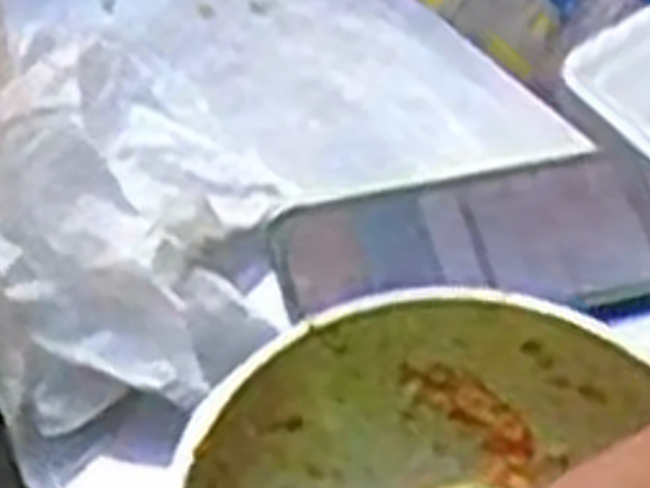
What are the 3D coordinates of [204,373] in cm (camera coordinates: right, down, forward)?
(-4.6, 5.0, 68.8)

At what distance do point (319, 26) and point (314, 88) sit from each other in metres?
0.05

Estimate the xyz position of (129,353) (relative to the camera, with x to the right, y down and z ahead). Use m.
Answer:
(-0.075, 0.042, 0.692)

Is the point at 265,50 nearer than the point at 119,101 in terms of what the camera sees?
No

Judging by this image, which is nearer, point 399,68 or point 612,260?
point 612,260

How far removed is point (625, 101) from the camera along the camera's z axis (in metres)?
1.49

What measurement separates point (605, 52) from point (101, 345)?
0.86 metres

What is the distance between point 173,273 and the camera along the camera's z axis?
2.280ft

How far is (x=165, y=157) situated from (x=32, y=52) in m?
0.13

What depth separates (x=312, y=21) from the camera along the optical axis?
2.753 ft

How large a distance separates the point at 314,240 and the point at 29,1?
0.20m

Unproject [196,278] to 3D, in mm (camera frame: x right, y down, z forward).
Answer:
(-50, 13, 696)

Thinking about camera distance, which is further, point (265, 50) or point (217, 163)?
point (265, 50)

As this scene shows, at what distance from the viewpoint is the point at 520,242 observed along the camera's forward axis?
0.73m

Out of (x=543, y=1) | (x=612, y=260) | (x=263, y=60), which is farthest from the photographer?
(x=543, y=1)

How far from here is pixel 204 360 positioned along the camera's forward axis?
2.256 feet

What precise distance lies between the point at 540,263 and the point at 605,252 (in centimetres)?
2.7

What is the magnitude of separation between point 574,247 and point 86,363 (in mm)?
200

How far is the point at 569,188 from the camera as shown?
75.5 centimetres

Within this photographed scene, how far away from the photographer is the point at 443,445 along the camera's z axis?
26.62 inches

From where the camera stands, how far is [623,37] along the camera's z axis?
147.2 centimetres

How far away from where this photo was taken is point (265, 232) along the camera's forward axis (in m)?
0.74

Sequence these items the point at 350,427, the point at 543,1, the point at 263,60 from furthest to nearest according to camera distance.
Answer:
the point at 543,1
the point at 263,60
the point at 350,427
